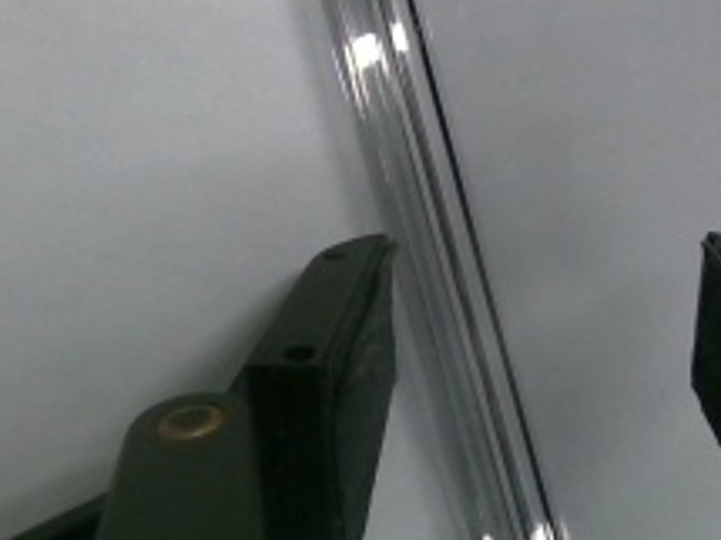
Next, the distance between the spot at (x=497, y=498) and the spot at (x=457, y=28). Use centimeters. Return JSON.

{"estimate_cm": 7.5}

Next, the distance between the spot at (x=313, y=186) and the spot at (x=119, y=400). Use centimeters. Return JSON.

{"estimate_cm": 3.7}

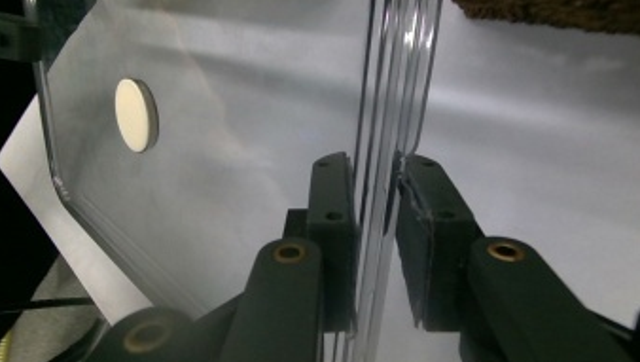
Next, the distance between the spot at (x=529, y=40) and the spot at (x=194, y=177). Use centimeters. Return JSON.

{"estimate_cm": 18.4}

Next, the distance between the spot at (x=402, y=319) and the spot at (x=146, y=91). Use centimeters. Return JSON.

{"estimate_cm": 19.9}

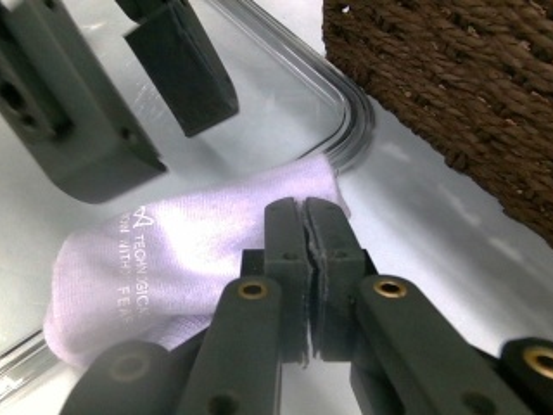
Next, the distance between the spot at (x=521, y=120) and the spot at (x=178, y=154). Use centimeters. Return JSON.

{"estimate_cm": 12.6}

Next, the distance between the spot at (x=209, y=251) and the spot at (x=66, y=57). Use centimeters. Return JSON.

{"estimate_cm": 5.1}

